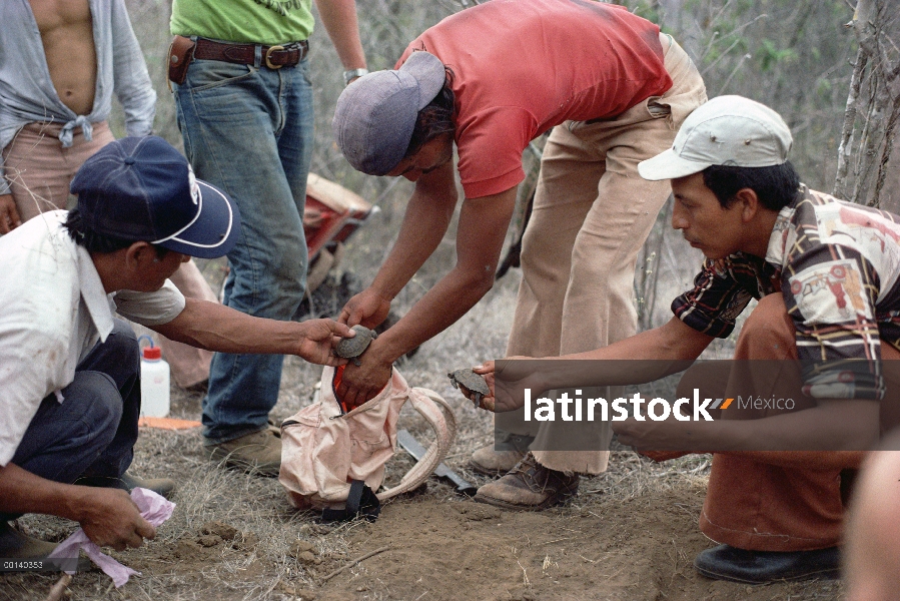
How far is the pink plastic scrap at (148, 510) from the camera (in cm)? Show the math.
Endpoints: (162, 496), (114, 586)
Physical span ≈ 27.1 cm
Apparent span = sqrt((162 - 114)^2 + (586 - 496)^2) = 102 px
Focal length ≈ 860 px
Distance from the camera = focal length * physical span / apparent span = 860 * 27.1 / 102 = 228.5 cm
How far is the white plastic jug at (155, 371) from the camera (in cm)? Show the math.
Endpoints: (149, 335), (152, 417)
Physical span ≈ 36.6 cm
Apparent span = sqrt((152 - 149)^2 + (417 - 335)^2) = 82 px
Distance from the camera = focal length * physical span / apparent span = 860 * 36.6 / 82 = 383.9 cm
